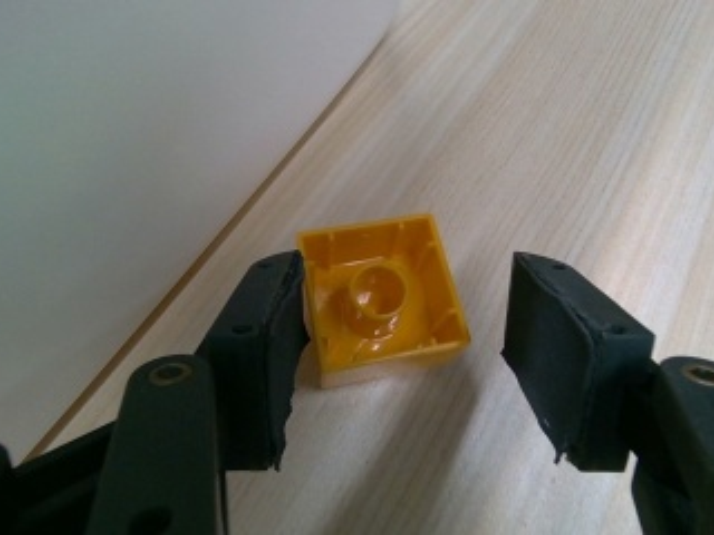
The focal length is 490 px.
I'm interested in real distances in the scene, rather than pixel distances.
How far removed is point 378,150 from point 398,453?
86 millimetres

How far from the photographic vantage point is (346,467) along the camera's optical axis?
0.111 m

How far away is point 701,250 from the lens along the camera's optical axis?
0.461 ft

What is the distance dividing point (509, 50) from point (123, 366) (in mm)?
156

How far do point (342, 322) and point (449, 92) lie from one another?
9.8 cm

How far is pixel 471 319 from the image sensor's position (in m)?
0.127

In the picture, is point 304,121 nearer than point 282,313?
No

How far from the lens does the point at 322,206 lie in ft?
0.450

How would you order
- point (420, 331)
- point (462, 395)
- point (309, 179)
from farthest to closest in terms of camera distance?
point (309, 179)
point (462, 395)
point (420, 331)

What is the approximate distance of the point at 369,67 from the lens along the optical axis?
6.26 inches

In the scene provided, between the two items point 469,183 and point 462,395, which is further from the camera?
point 469,183

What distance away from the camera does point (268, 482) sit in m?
0.109

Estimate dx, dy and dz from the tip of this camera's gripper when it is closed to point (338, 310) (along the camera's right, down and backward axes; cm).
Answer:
(-1.5, 0.1, 1.8)

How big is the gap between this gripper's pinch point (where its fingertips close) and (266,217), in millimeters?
47

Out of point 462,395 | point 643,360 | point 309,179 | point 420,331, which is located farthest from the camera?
point 309,179

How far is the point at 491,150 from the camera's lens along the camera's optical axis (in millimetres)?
149

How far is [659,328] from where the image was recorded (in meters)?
0.130

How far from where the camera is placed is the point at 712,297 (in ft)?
0.442

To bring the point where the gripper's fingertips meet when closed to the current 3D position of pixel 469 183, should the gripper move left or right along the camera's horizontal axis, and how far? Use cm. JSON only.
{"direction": "right", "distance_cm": 2.2}

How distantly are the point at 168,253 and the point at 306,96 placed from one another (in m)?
0.051

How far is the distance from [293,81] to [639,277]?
0.354 ft

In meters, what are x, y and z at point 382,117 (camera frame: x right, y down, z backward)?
(0.008, -0.047, -0.151)

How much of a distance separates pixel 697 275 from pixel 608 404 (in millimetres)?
93

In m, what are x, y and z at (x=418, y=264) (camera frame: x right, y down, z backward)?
(0.012, -0.001, -0.098)

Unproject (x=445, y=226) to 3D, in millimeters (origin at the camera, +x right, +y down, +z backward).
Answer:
(25, -12, -138)

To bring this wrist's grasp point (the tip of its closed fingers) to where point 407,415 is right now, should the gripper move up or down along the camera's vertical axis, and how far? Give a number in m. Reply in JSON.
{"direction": "down", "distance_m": 0.028}

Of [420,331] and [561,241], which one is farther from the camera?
[561,241]
